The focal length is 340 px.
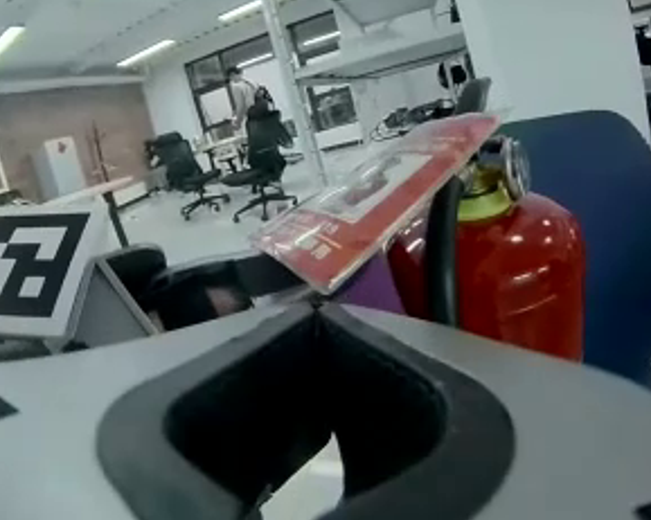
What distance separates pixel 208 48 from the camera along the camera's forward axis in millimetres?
4060

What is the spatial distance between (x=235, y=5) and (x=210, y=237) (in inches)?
122.03

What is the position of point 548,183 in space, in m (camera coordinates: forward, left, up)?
(0.420, -0.311, 0.088)

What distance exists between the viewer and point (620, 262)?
381 mm

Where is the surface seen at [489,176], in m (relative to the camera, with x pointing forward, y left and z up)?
(0.173, -0.091, 0.041)

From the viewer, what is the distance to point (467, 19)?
0.499m

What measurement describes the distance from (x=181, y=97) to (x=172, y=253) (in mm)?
2590

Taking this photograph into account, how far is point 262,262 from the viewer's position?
13.8 cm

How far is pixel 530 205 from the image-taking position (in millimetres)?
173

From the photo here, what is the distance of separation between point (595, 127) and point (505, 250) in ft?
1.250

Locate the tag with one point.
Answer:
(375, 187)

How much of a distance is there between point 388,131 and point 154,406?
76.15 inches

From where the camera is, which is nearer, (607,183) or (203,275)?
(203,275)

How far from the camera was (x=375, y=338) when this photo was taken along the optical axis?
94mm

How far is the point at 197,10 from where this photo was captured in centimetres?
355.2

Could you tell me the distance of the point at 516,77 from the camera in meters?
0.452

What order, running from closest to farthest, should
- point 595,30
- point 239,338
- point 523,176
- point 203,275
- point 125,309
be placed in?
point 239,338, point 125,309, point 203,275, point 523,176, point 595,30

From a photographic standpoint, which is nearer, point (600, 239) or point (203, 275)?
point (203, 275)
